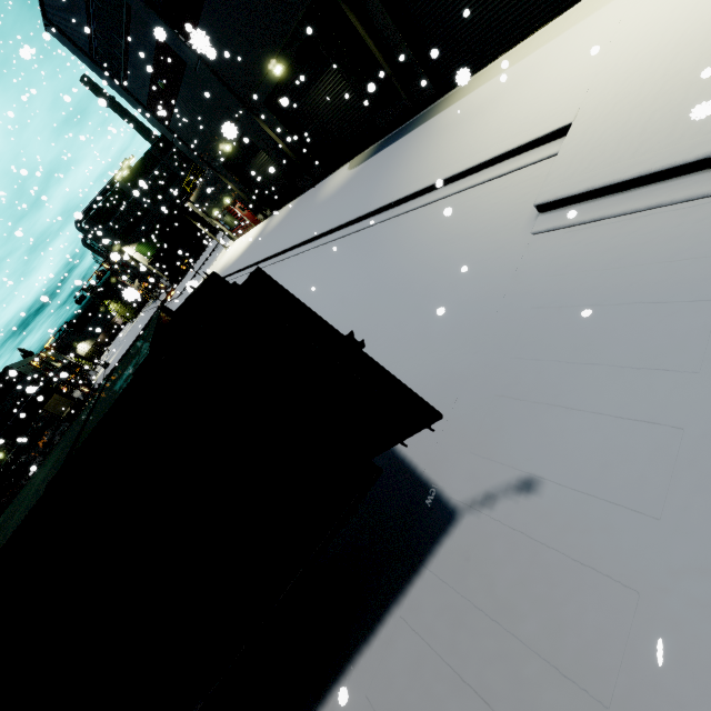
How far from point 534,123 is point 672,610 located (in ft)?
26.5

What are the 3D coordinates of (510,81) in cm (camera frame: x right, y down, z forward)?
(399, -705, 915)

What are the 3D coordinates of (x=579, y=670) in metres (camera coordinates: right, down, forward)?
(1.74, 2.44, 2.76)

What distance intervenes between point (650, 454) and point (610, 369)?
3.23ft

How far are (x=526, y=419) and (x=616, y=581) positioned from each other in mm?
1693

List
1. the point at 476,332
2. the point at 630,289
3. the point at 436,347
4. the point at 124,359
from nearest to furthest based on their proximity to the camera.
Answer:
the point at 124,359 < the point at 630,289 < the point at 476,332 < the point at 436,347

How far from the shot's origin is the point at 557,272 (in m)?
5.05

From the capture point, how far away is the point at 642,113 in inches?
204

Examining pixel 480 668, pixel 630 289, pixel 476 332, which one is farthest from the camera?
pixel 476 332

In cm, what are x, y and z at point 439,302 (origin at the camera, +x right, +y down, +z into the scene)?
(155, -98, 657)

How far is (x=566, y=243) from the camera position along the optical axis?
5223 mm

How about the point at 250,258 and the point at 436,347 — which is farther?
the point at 250,258

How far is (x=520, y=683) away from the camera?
9.68 feet

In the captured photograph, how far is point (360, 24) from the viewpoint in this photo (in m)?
11.9

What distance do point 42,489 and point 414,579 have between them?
3.66 m

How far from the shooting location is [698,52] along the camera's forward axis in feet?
16.7

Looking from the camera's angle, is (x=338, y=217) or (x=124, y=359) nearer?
(x=124, y=359)

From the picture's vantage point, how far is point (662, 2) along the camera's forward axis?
6.35 metres

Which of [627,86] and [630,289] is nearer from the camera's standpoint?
[630,289]

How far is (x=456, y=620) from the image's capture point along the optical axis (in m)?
3.54

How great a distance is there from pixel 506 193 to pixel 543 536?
20.3 ft

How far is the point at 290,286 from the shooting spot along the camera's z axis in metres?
13.9

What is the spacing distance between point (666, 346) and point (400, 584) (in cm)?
384
